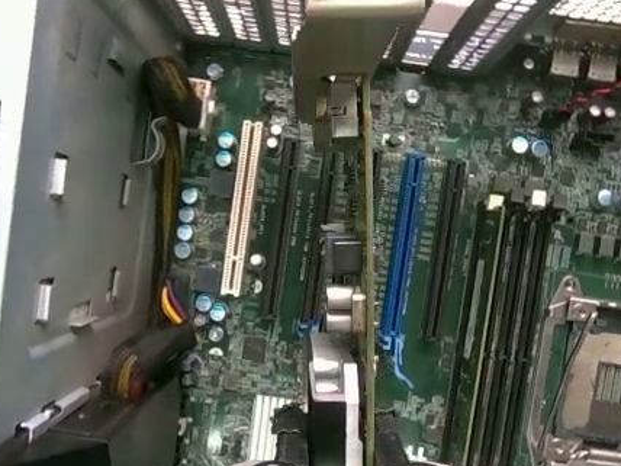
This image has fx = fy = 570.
1. I'm checking: the gpu located at x=337, y=383 further than 90 mm from the camera?
(a) Yes
(b) No
a
2. Is it the case that the spot at pixel x=67, y=395 is closer to the camera than the motherboard located at x=420, y=369?
(a) Yes
(b) No
a
3. What's the depth to the spot at pixel x=488, y=177?
(a) 291 mm
(b) 441 mm
(c) 670 mm
a
4. Pick the farther one: the spot at pixel x=51, y=183 or the spot at pixel x=478, y=125.
(a) the spot at pixel x=51, y=183
(b) the spot at pixel x=478, y=125
b
5. Check which of the spot at pixel x=100, y=317 and the spot at pixel x=438, y=447 is farther from the camera.
(a) the spot at pixel x=438, y=447
(b) the spot at pixel x=100, y=317
a
6. From this vantage point, how far off is the spot at pixel x=496, y=349?
(a) 743 mm
(b) 288 mm
(c) 462 mm
(d) 1193 mm
b
7. The spot at pixel x=488, y=177 is how far from the motherboard located at x=420, y=369?
(a) 44 mm
(b) 29 mm
(c) 67 mm
(d) 103 mm
d
